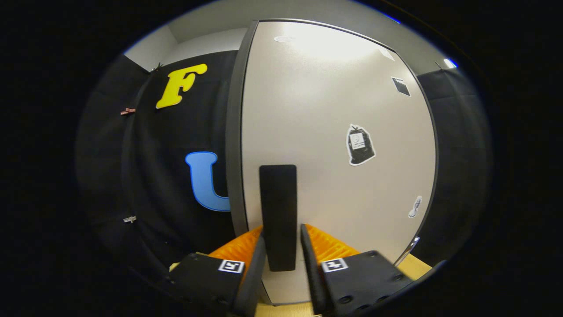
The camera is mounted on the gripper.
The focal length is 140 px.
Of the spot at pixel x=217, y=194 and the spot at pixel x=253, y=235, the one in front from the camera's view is the spot at pixel x=253, y=235.
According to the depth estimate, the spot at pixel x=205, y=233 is 53.2 cm from the camera.
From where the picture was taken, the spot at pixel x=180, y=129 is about 51.5 cm away.
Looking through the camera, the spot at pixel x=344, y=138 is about 15.2 cm away.
